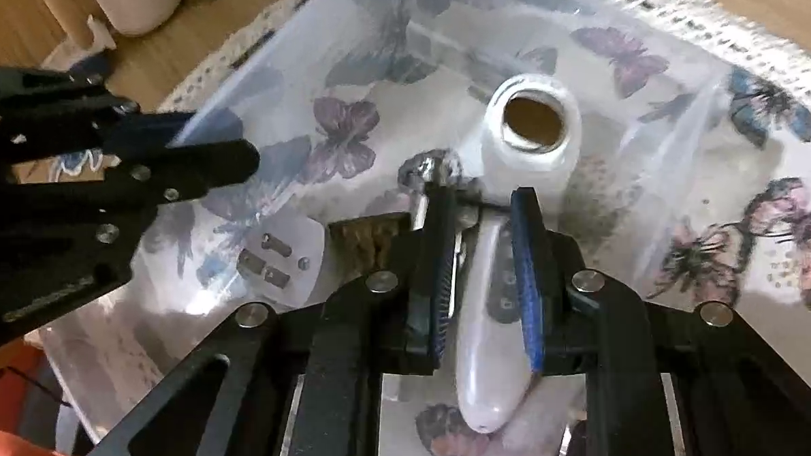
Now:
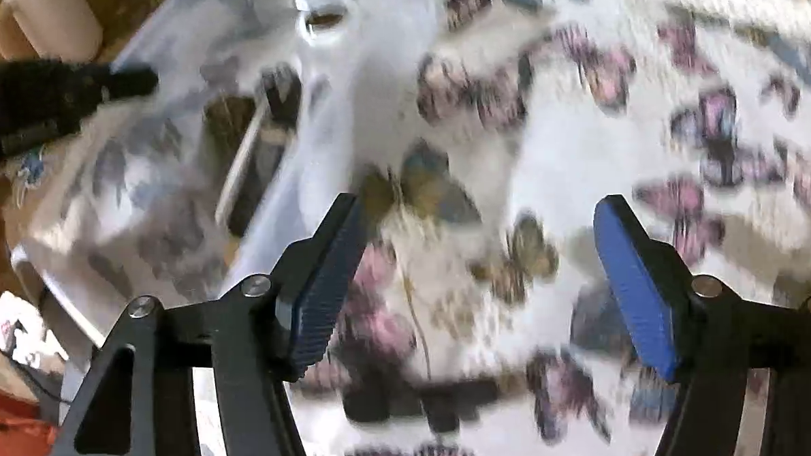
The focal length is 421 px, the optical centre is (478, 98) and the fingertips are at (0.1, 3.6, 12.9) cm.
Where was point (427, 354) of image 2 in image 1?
out of view
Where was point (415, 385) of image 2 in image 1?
out of view
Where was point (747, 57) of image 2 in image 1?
out of view
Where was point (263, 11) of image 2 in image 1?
[417, 37]
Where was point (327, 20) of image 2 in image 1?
[530, 117]
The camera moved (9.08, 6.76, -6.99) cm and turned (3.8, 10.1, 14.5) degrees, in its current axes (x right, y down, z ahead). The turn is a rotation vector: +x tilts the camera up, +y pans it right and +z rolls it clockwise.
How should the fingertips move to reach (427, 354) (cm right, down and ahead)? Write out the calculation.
Match in image 1: out of view, so can't triangulate
Depth by eye ≈ 16.0 cm
Right of the camera ≈ -2.3 cm
Down from the camera ≈ 11.3 cm
Offset = (right, down, depth) - fingertips = (-2.3, 11.3, 16.0) - (0.1, 3.6, 12.9) = (-2.4, 7.7, 3.1) cm
Would the fingertips close on that exact spot? no
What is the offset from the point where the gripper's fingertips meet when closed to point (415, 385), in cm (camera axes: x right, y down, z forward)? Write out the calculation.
Match in image 1: out of view, so can't triangulate
Depth by eye ≈ 15.0 cm
Right of the camera ≈ -2.8 cm
Down from the camera ≈ 12.4 cm
Offset = (right, down, depth) - fingertips = (-2.8, 12.4, 15.0) - (0.1, 3.6, 12.9) = (-2.9, 8.8, 2.1) cm
Would the fingertips close on that exact spot? no
